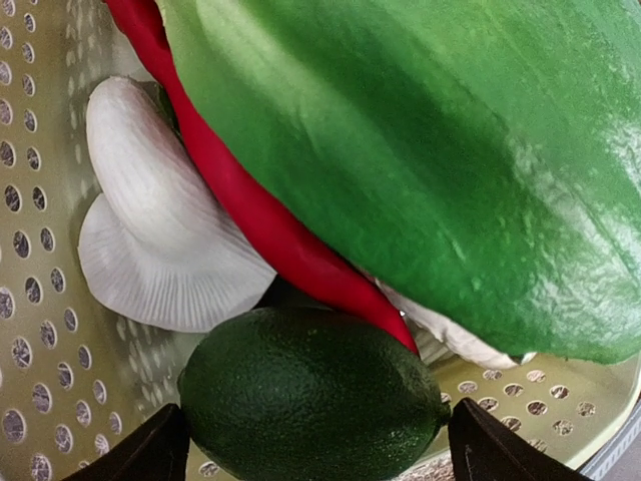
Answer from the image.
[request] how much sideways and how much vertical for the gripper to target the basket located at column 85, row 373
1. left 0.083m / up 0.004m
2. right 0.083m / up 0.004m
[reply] 1
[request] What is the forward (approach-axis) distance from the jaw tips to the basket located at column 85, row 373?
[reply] 0.008m
